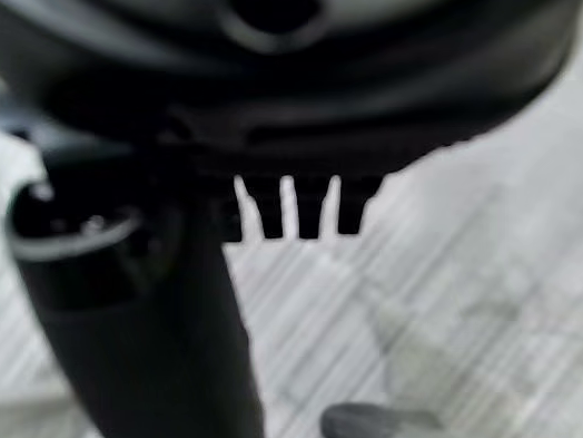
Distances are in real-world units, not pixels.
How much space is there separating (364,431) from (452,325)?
22.8cm

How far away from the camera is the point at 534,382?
47.4 cm

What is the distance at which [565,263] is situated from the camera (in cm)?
49.3

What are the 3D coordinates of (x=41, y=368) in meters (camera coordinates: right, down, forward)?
(-0.534, 0.320, 0.721)

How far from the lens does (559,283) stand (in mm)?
490

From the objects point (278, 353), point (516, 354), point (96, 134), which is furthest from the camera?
point (278, 353)

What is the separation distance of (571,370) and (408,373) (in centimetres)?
23.3

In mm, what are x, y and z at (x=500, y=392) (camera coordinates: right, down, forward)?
(320, 266, 484)

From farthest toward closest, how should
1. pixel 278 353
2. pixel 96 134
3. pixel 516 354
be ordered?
pixel 278 353, pixel 516 354, pixel 96 134

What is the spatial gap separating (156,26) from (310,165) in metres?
0.03

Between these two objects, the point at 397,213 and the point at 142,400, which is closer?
the point at 142,400

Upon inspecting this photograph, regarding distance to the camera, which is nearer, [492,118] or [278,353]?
[492,118]

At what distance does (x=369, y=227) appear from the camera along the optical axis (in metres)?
0.59

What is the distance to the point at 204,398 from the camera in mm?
65

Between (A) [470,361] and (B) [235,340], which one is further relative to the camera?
(A) [470,361]

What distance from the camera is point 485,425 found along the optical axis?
481mm

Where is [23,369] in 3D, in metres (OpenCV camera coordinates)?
(-0.584, 0.330, 0.737)

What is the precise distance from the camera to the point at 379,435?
52.2 centimetres

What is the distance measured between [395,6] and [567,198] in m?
0.62

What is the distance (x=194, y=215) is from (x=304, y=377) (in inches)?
23.09

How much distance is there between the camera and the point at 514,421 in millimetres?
471

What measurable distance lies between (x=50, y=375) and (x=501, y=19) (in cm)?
92.5

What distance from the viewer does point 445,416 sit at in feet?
1.64
